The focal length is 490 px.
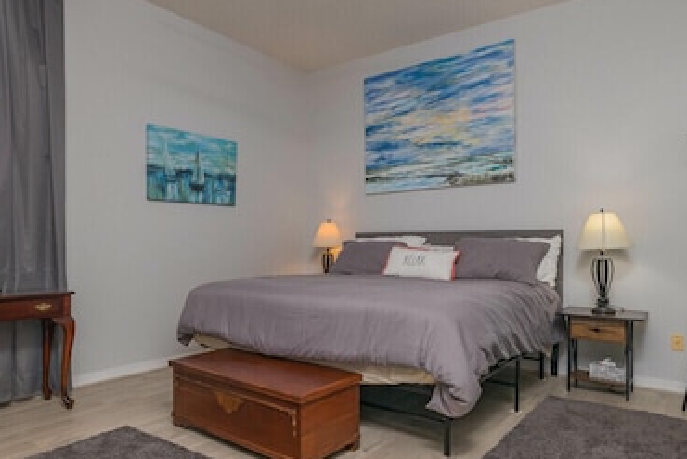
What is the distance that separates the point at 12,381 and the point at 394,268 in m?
2.71

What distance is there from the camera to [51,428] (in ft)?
8.74

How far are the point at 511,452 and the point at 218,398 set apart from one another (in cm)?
145

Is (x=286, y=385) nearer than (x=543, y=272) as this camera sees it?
Yes

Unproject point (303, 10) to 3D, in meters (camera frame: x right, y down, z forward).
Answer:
(-0.33, -1.78, 4.07)

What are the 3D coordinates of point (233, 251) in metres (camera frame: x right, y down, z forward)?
(-1.05, 0.22, 4.64)

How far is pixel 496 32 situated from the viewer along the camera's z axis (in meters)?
4.25

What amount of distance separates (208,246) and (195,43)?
1765mm

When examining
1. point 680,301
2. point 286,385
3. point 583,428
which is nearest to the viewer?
point 286,385

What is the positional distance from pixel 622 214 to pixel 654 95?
2.80ft

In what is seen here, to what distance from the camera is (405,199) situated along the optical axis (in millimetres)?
4754

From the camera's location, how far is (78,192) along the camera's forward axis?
11.5 feet

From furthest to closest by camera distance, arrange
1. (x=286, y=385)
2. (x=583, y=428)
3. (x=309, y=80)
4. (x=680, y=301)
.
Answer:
(x=309, y=80) → (x=680, y=301) → (x=583, y=428) → (x=286, y=385)

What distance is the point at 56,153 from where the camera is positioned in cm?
326

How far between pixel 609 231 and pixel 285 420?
2.52 m

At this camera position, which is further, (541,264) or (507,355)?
(541,264)

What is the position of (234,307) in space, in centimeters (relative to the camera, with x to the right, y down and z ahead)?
(-65, 47, 292)

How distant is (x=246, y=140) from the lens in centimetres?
476

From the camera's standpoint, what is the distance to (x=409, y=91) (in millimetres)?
4708

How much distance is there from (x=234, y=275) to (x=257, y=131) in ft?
4.73

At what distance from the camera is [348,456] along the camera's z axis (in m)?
2.34

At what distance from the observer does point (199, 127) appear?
433 centimetres

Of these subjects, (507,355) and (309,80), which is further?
(309,80)
